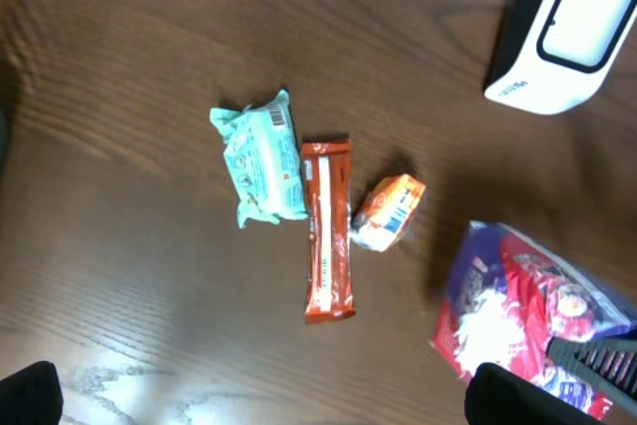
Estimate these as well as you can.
Which way to the small orange packet at pixel <327, 156> from the tool tip, left or right?
[A] left [B] right
[B] right
Looking at the image, how far left or right of the fingertips is the teal packet at pixel <257, 130>?
0.4 centimeters to the left.
From the fingertips, how far forward (along the gripper axis) is the teal packet at pixel <257, 130>?
[A] 64.9 centimeters [B] 31.7 centimeters
[B] 31.7 centimeters
Project the fingertip-to-small orange packet at pixel <327, 156> vector onto the approach axis: how long is it?
[A] 33.3 centimeters [B] 8.4 centimeters [C] 16.7 centimeters
[A] 33.3 centimeters
